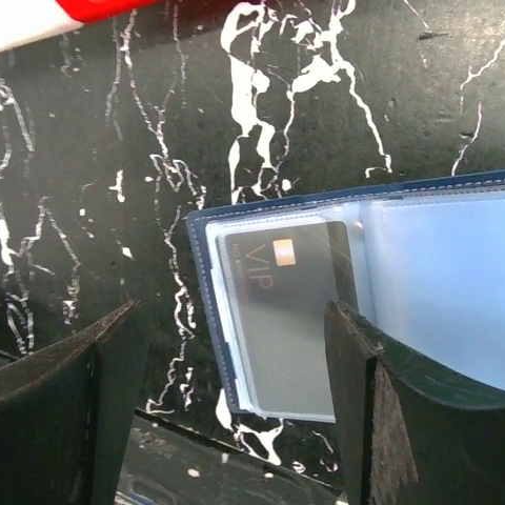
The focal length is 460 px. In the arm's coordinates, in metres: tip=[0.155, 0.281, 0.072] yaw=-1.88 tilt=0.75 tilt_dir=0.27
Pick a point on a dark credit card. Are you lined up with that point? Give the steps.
Dark credit card: at (288, 262)
Going straight down, the gripper lands at: (289, 271)
Error right in the picture: about 0.000 m
Error up in the picture: about 0.004 m
Picture right, in the arm's axes = (cos(yaw), sin(yaw)) = (cos(-1.88), sin(-1.88)) = (-0.304, -0.953)
Picture up, in the arm's axes = (-sin(yaw), cos(yaw)) = (0.953, -0.304)
Move = error right * picture right + error up * picture up = 0.000 * (-0.304, -0.953) + 0.004 * (0.953, -0.304) = (0.004, -0.001) m
Target = tip + move = (0.155, 0.281) + (0.004, -0.001) = (0.159, 0.280) m
Distance to move = sqrt(0.004^2 + (-0.001)^2) = 0.004 m
Lined up (within 0.02 m)? 0.004 < 0.02, so yes
